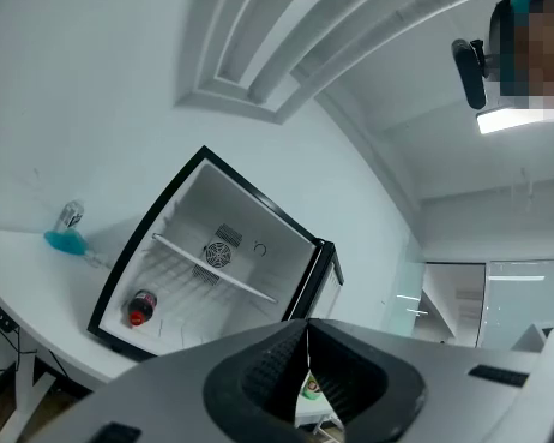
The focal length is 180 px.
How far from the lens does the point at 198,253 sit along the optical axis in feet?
1.802

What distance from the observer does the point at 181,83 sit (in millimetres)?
752

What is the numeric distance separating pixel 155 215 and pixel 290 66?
0.976 metres

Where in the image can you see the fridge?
[210, 265]

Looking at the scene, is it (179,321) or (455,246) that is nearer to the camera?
(179,321)

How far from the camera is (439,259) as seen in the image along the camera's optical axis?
193.9cm

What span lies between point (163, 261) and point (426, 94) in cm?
239.9

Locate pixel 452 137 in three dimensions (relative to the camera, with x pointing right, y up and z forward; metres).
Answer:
(1.976, 1.002, 1.381)

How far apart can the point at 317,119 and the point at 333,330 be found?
1.698m

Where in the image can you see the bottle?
[138,306]

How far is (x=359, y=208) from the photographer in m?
1.522

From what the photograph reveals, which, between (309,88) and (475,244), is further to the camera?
(475,244)

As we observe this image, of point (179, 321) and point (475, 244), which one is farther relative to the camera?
point (475, 244)

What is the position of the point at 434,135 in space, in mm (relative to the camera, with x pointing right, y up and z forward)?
(1805, 1045, 1514)

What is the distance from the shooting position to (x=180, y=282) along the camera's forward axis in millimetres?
515

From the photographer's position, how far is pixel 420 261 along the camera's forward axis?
2.104 metres

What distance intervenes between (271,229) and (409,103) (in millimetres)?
2089

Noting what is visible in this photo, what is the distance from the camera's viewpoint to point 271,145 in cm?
112.8

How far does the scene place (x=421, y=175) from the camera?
2.070 meters
